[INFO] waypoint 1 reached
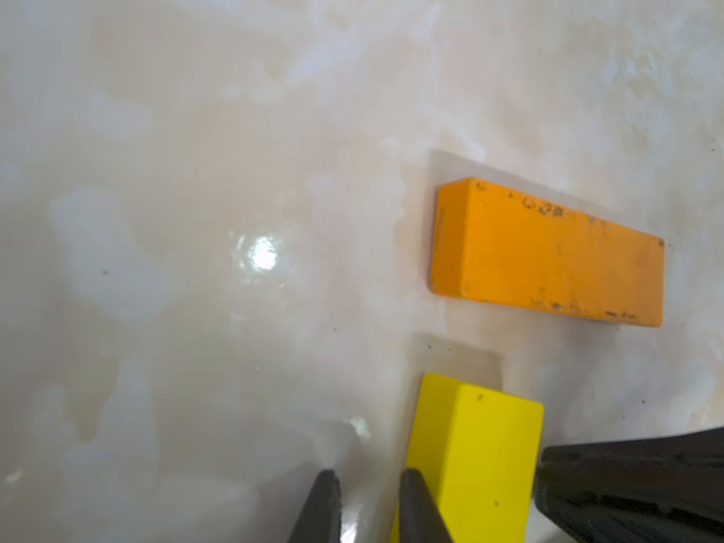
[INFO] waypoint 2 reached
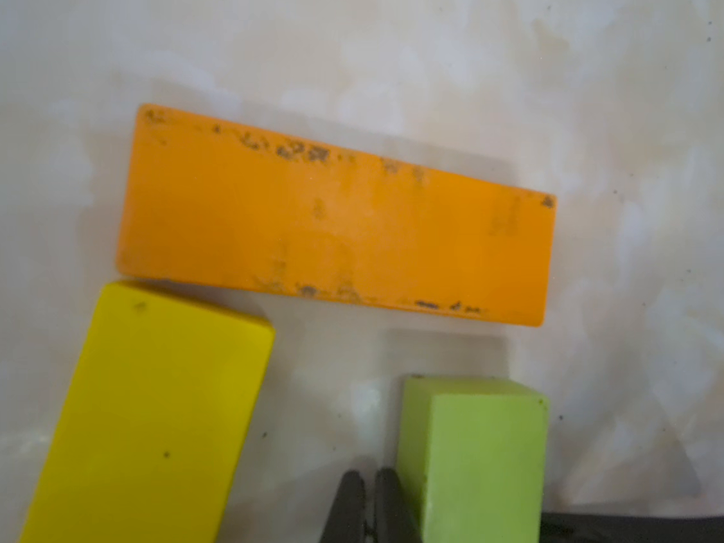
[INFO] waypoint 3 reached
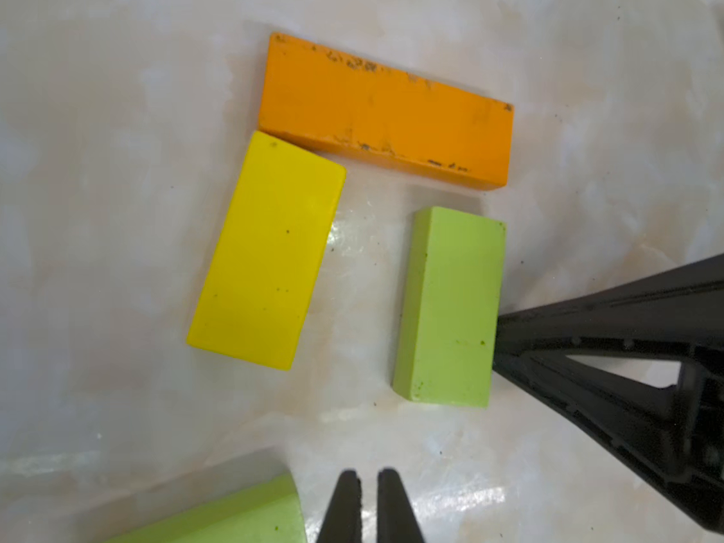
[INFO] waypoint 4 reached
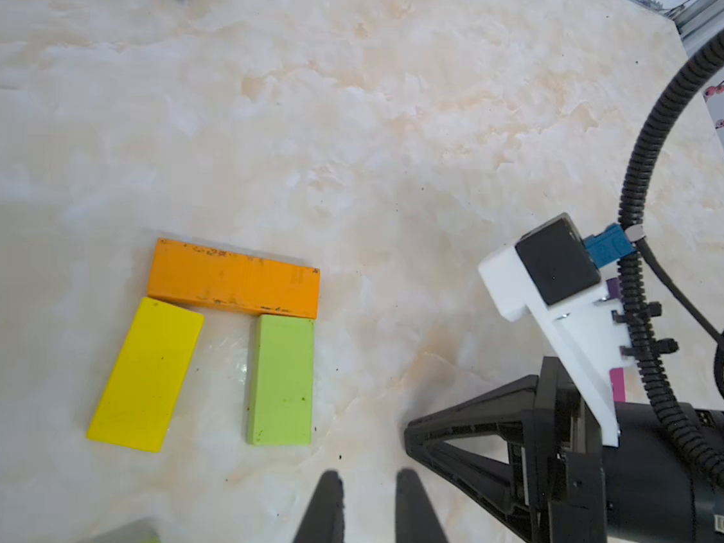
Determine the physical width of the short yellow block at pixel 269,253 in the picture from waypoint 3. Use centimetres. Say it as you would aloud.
Three centimetres
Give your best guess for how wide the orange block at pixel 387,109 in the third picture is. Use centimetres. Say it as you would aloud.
Three centimetres
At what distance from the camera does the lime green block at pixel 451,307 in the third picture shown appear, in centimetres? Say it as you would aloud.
Fourteen centimetres
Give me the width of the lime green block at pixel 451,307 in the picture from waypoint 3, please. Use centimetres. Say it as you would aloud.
Three centimetres
